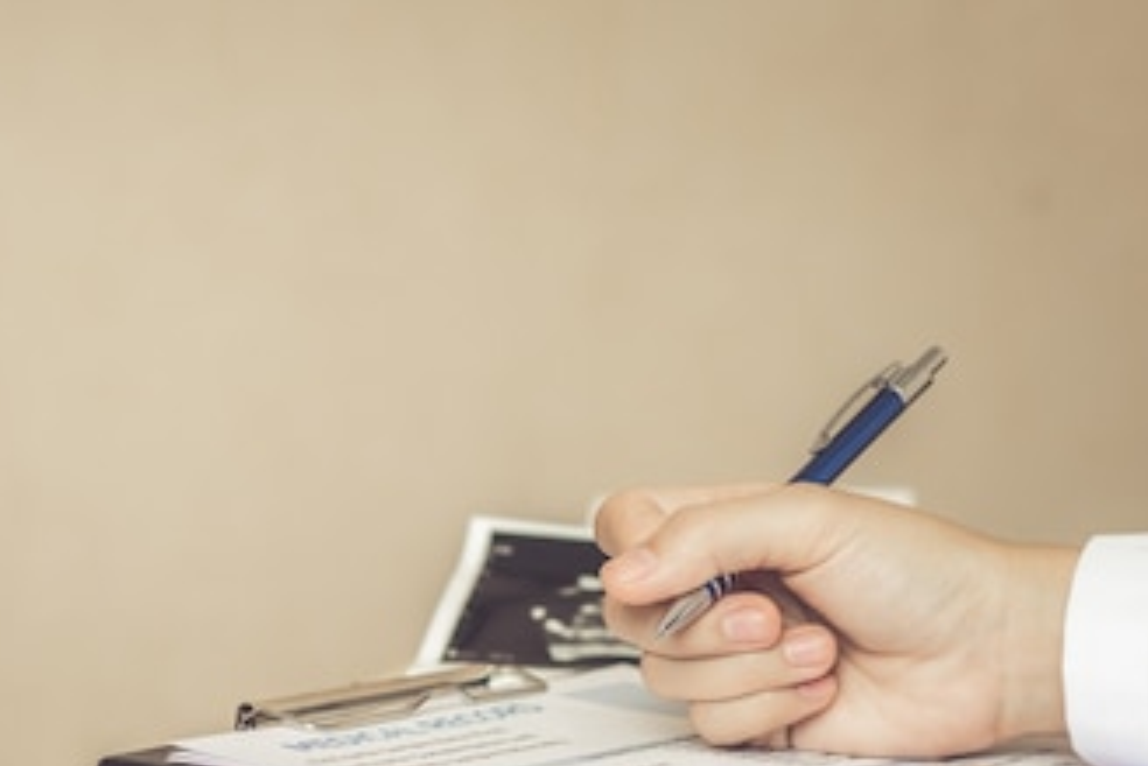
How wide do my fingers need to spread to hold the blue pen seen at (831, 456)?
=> roughly 12 mm
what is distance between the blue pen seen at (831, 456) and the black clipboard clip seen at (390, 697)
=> roughly 151 mm
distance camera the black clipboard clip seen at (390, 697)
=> roughly 915 mm
